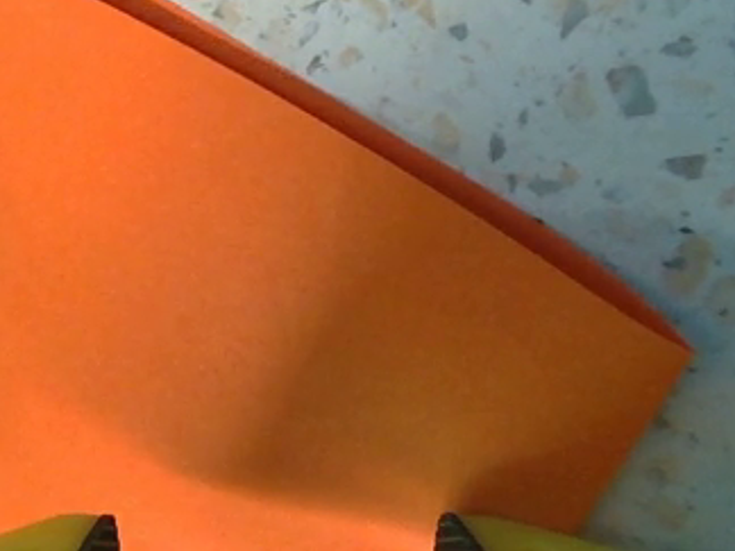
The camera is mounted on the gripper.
Tell me how far into the scene the spot at pixel (159, 504) sits, measured from the camera.
Answer: Along the camera's viewing axis, the spot at pixel (159, 504) is 11.1 centimeters out.
What is the distance between the spot at pixel (477, 148) and the paper located at (196, 289), measured point to point?
Answer: The spot at pixel (477, 148) and the paper located at (196, 289) sit about 3.6 centimeters from each other.
Depth order question: does the spot at pixel (37, 511) come after the spot at pixel (722, 14) going away from the camera?
Answer: Yep
depth from camera for the paper located at (196, 289)
Answer: The paper located at (196, 289) sits 10.0 centimeters from the camera.
Camera distance of the spot at pixel (477, 148)?
Answer: The spot at pixel (477, 148) lies at roughly 8.5 centimeters from the camera.
please estimate depth for the spot at pixel (114, 107)
Answer: Judging by eye, the spot at pixel (114, 107) is 10.0 centimeters from the camera.
